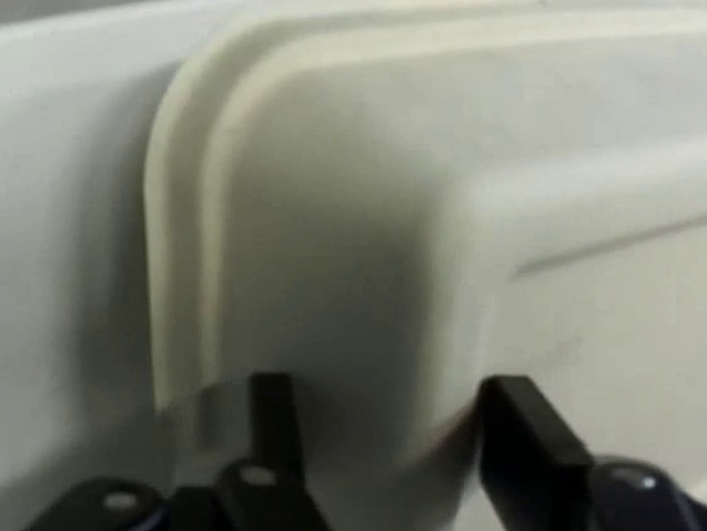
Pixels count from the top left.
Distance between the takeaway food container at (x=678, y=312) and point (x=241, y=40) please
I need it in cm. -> 10.3
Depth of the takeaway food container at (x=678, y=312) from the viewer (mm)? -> 199
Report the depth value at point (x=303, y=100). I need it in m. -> 0.167
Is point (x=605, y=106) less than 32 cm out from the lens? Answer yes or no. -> Yes
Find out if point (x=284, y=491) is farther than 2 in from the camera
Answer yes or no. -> Yes
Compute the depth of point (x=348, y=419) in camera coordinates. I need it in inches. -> 6.5
